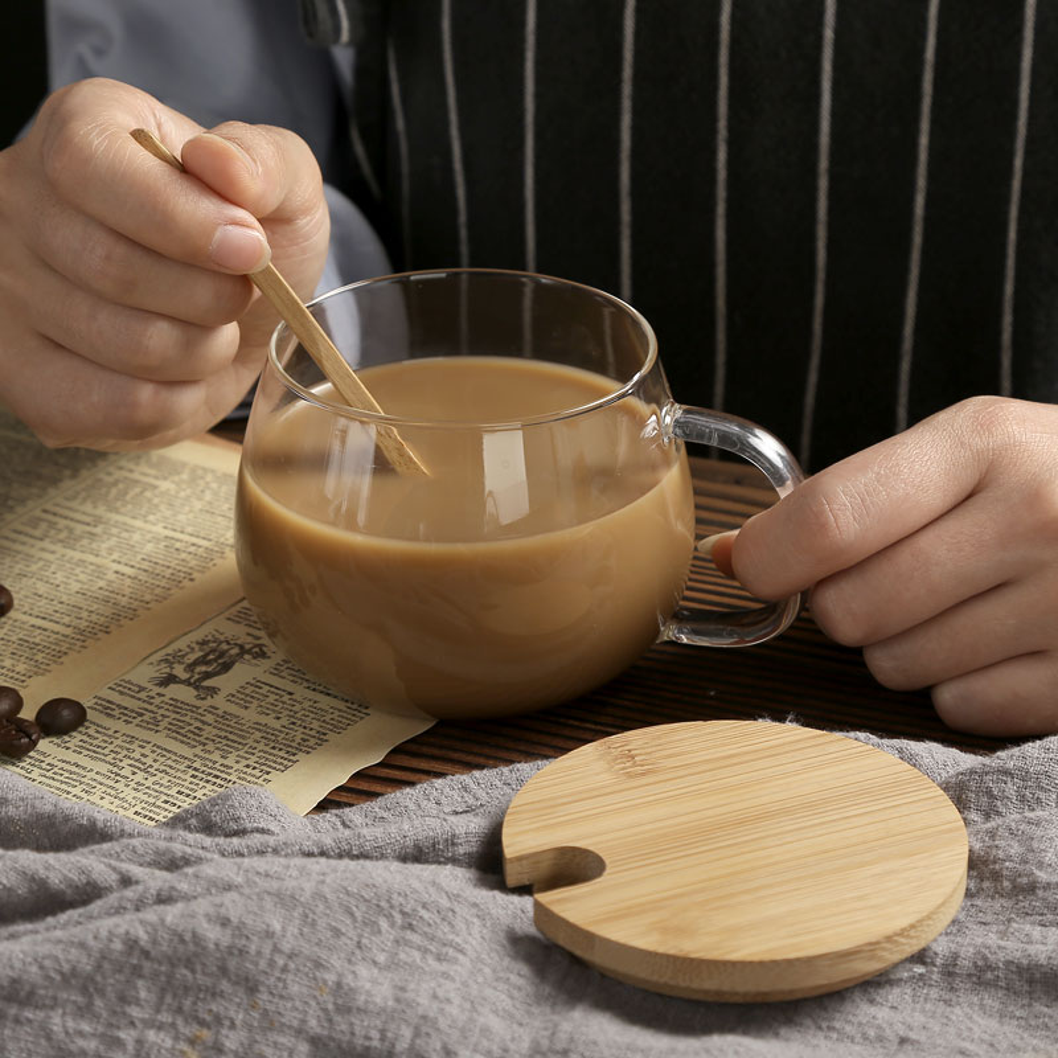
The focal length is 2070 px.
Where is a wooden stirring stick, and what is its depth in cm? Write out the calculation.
Location: (311, 337)
Opposite edges: (144, 128), (419, 472)
Span in the image = sqrt((419 - 144)^2 + (472 - 128)^2) = 440 px
Real span: about 10.3 cm
Depth = focal length * real span / span in the image = 2070 * 10.3 / 440 = 48.5 cm
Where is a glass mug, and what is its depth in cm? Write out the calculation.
Location: (489, 496)
Opposite edges: (240, 496), (791, 488)
Span in the image = sqrt((791 - 240)^2 + (496 - 488)^2) = 551 px
Real span: about 12.7 cm
Depth = focal length * real span / span in the image = 2070 * 12.7 / 551 = 47.7 cm
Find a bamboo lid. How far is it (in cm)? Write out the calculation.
Location: (737, 860)
Opposite edges: (503, 848), (963, 868)
Span in the image = sqrt((963 - 503)^2 + (868 - 848)^2) = 460 px
Real span: about 9.3 cm
Depth = focal length * real span / span in the image = 2070 * 9.3 / 460 = 41.9 cm
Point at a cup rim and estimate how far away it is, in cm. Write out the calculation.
Location: (467, 425)
Opposite edges: (269, 361), (655, 348)
Span in the image = sqrt((655 - 269)^2 + (361 - 348)^2) = 386 px
Real span: about 8.7 cm
Depth = focal length * real span / span in the image = 2070 * 8.7 / 386 = 46.7 cm
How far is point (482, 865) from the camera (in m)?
0.43
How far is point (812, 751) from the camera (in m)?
0.45
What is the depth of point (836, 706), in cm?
49.7
